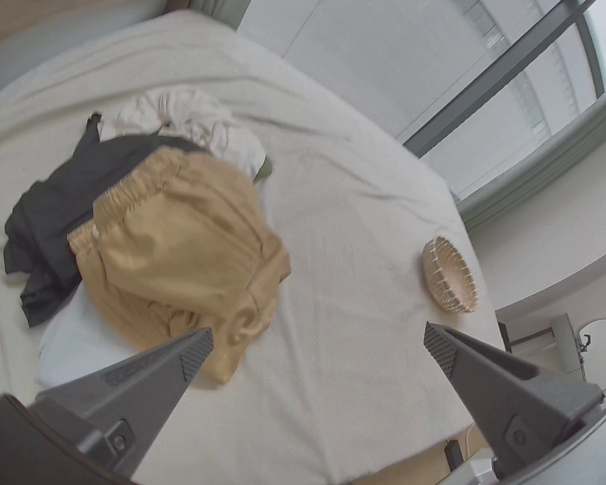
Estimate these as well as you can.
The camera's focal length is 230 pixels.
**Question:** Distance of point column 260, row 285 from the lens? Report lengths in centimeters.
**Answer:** The depth is 28.8 centimetres.

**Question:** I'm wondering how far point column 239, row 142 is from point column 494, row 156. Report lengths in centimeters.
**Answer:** Estimated: 182.6 centimetres.

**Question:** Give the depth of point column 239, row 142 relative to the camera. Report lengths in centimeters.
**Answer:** Close to 43.9 centimetres.

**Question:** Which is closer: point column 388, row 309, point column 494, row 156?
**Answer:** Closer: point column 388, row 309

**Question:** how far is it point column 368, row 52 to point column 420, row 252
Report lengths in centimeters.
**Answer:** About 110.2 centimetres apart.

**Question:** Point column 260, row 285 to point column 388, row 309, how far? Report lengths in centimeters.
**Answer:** Close to 35.2 centimetres.

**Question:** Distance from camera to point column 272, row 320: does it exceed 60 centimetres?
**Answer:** nope

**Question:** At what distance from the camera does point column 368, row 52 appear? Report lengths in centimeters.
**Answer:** That's 95.3 centimetres.

